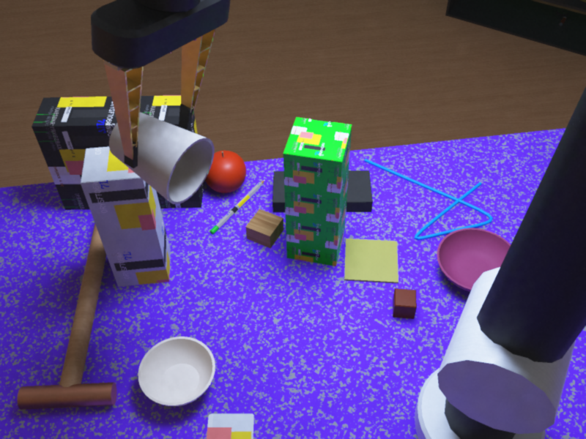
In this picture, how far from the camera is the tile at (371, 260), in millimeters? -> The depth of the tile at (371, 260) is 918 mm.
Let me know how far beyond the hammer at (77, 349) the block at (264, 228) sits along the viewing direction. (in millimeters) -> The distance from the camera to the block at (264, 228) minus the distance to the hammer at (77, 349) comes out to 126 mm.
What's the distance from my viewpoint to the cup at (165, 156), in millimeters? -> The camera is separated from the cup at (165, 156) by 633 mm.
